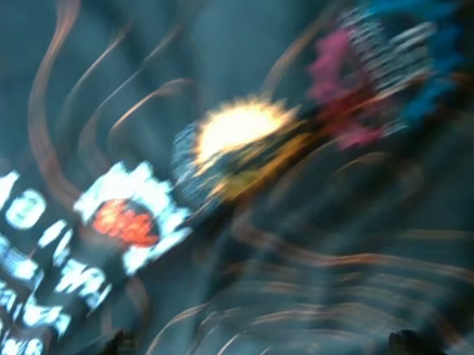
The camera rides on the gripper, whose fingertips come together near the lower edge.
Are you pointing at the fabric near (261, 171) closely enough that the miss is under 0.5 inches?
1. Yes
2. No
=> 2.
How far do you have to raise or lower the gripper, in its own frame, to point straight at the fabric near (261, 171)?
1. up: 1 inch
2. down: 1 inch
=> 1.
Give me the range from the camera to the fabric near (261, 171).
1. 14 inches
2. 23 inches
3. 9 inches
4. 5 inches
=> 4.
